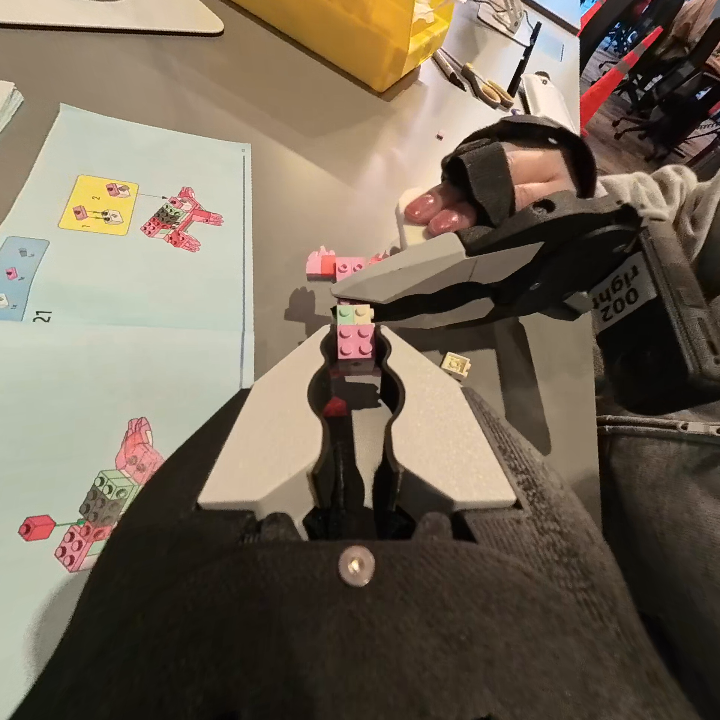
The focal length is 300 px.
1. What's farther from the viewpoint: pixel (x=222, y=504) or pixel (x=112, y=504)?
pixel (x=112, y=504)
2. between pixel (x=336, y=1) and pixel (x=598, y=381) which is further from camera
pixel (x=336, y=1)
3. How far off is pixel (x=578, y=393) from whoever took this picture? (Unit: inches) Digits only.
10
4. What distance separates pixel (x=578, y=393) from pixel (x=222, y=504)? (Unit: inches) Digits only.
11
